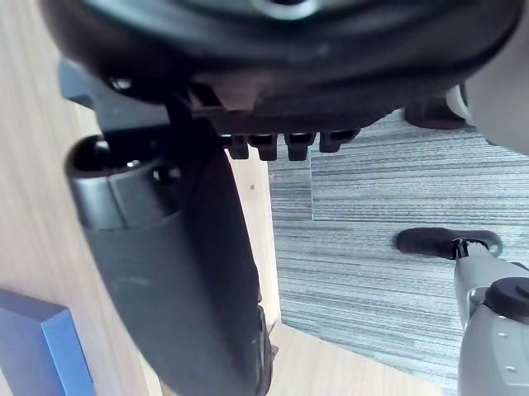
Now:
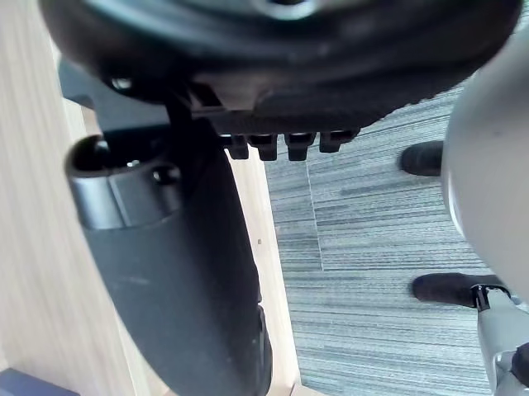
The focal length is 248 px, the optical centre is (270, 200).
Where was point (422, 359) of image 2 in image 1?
[396, 305]
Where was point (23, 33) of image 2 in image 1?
out of view
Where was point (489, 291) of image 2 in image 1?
[469, 244]
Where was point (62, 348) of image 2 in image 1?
[49, 262]
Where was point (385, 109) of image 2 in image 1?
on the gripper
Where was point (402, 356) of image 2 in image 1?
[377, 302]
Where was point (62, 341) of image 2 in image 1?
[49, 255]
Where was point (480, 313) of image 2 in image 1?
[459, 259]
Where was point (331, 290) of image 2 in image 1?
[318, 240]
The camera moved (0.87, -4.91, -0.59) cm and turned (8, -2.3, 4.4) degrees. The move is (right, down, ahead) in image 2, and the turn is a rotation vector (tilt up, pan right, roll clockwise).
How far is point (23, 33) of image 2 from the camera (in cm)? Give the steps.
Same point in image 1: out of view, so can't triangulate
Depth by eye ≈ 26.6 cm
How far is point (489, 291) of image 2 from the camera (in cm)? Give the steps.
Same point in image 1: (469, 244)
Lens distortion: small
Corrected for the turn = (469, 244) rotated by (-8, 2.3, -4.4) degrees = (497, 266)
Shift in y = 266 − 291 = -25 px
Pixels from centre = 266 − 200 = 66 px
Depth = (focal length × move down − pixels from centre × move ahead) ÷ shift = (248 × (-4.91) − 66 × (-0.59)) ÷ (-25) = (-1217.68 − (-38.94)) ÷ (-25) = -1178.74 ÷ (-25) = 47.1 cm
